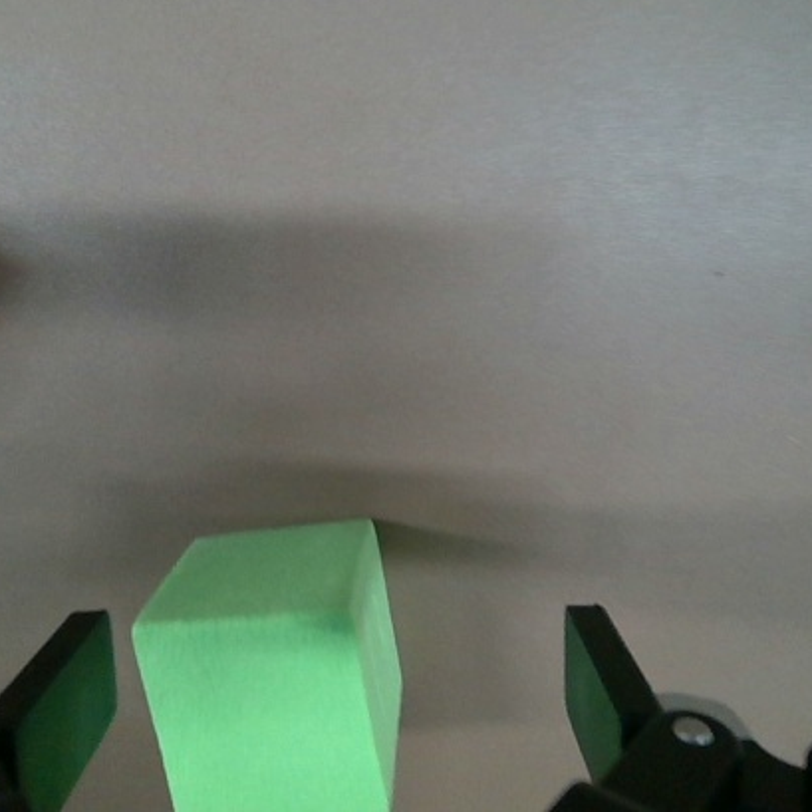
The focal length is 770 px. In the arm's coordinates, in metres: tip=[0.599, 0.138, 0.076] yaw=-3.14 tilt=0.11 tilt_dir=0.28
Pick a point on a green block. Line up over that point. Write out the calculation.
Green block: at (274, 664)
Going straight down, the gripper lands at: (347, 598)
Offset right in the image ~ -0.016 m
Offset up in the image ~ -0.015 m
Image right, in the arm's axes = (cos(yaw), sin(yaw)) = (cos(-3.14), sin(-3.14)) = (-1.000, -0.002)
Image up, in the arm's axes = (-sin(yaw), cos(yaw)) = (0.002, -1.000)
Move = offset right * image right + offset up * image up = -0.016 * (-1.000, -0.002) + (-0.015) * (0.002, -1.000) = (0.016, 0.015) m
Goal = tip + move = (0.599, 0.138) + (0.016, 0.015) = (0.615, 0.153) m
Length of the move = sqrt(0.016**2 + 0.015**2) = 0.022 m
Lined up already (within 0.02 m)? 0.022 >= 0.02, so no
